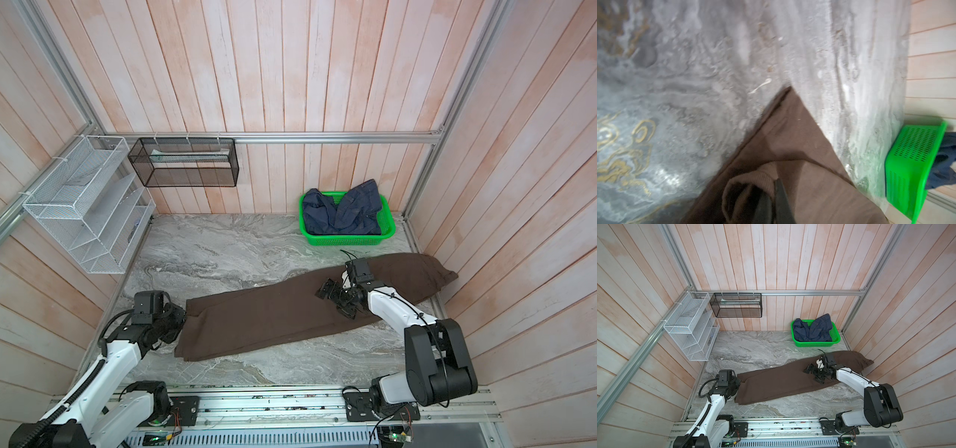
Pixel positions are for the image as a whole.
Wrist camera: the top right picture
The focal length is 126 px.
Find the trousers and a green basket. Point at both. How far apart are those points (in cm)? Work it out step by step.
Trousers: pixel (793, 126), depth ≈ 16.2 cm
Green basket: pixel (912, 165), depth ≈ 38.1 cm
Gap in the image plane ≈ 41.7 cm
Depth gap = 38.1 - 16.2 = 21.9 cm
Distance = sqrt(gap in the image plane^2 + depth gap^2) = sqrt(41.7^2 + 21.9^2) = 47.1 cm
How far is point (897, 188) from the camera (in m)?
0.452
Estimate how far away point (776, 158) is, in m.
0.157
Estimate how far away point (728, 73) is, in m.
0.112
